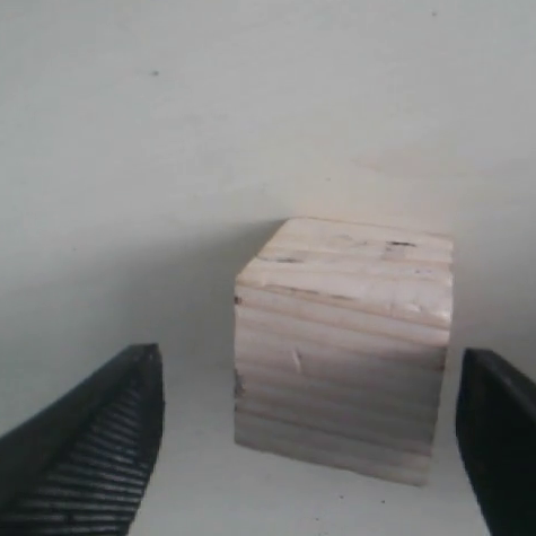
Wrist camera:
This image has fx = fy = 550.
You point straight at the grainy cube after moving 0.6 centimeters to the right and 0.1 centimeters up.
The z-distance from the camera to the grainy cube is 13.1 centimeters.
